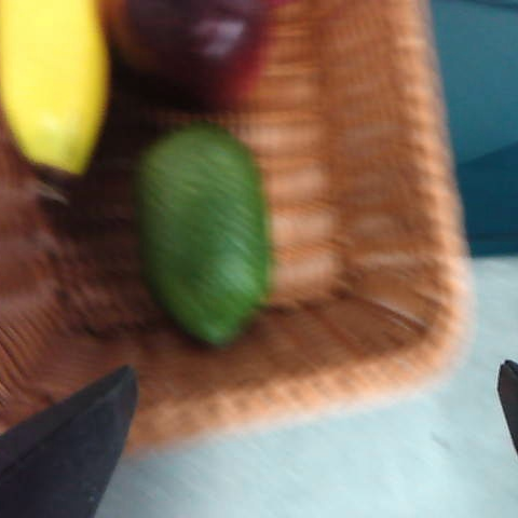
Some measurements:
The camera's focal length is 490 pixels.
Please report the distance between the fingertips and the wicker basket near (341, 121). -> 15.6 cm
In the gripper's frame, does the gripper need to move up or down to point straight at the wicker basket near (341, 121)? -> up
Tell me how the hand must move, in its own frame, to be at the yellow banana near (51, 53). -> 9.8 cm left, 7.9 cm up, 8.7 cm forward
